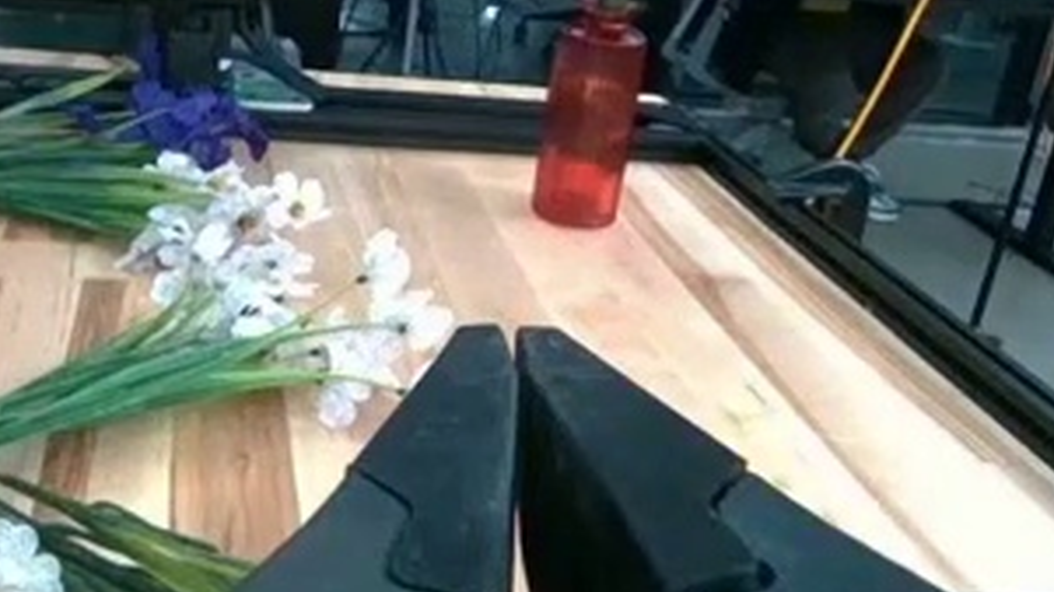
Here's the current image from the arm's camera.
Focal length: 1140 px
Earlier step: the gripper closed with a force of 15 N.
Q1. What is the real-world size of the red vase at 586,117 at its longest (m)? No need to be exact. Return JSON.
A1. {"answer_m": 0.13}

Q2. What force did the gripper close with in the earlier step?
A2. 15 N

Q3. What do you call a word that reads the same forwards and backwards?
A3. A palindrome

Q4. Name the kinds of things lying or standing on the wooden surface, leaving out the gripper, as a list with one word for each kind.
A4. Flowers, vase

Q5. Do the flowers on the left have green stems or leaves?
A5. Yes, they do.

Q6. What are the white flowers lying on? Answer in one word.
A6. Table

